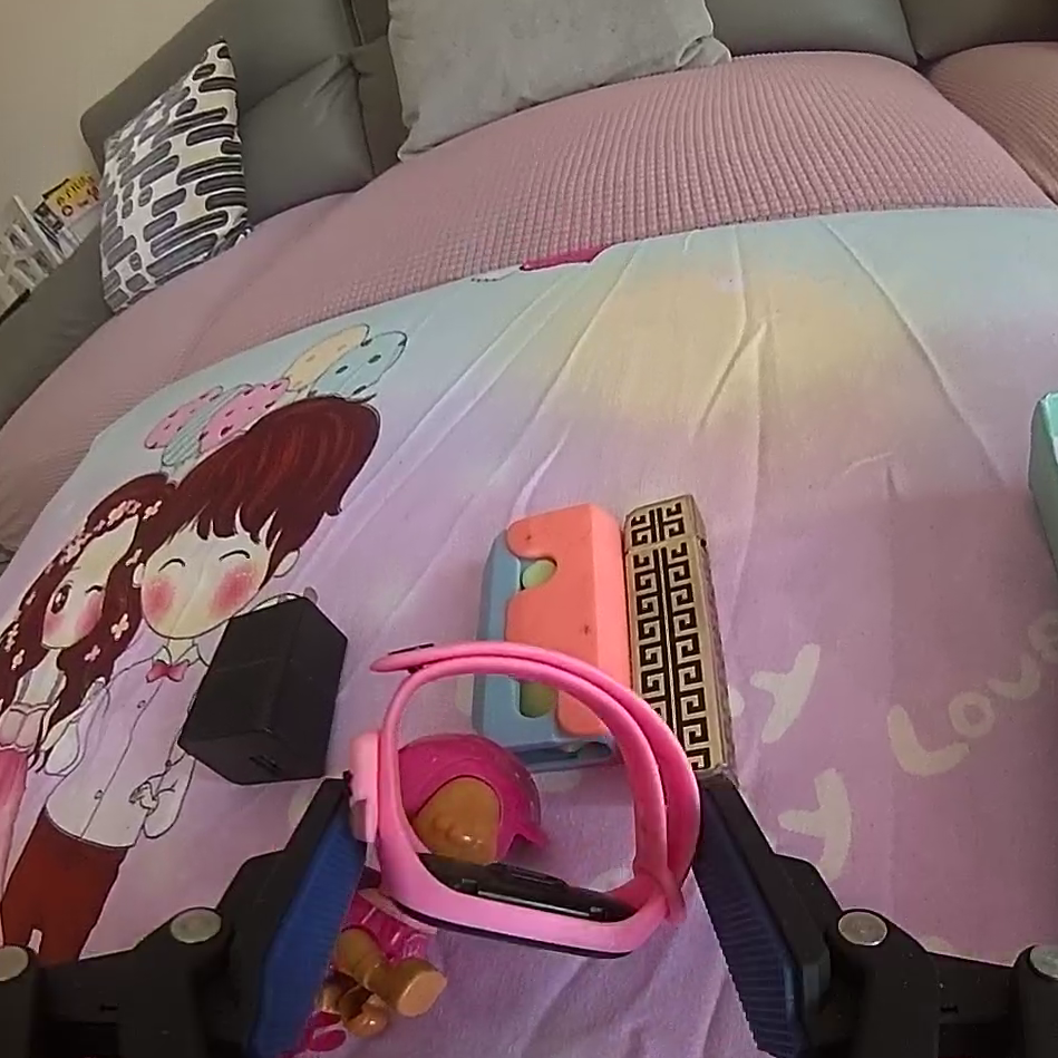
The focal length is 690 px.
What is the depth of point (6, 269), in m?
1.359
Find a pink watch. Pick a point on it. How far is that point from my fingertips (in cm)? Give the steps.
Where the fingertips would meet: pixel (526, 803), depth ≈ 12.9 cm
Pink watch: pixel (604, 925), depth ≈ 10.4 cm
Ahead = object depth - fingertip depth = 10.4 - 12.9 = -2.5 cm
Right of the fingertips ≈ 1.3 cm
Down from the fingertips ≈ 1.4 cm
Distance = √(ahead² + right² + down²) = √((-2.5)² + 1.3² + 1.4²) = 3.1 cm
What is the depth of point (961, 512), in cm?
15.5
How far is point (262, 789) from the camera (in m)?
0.203
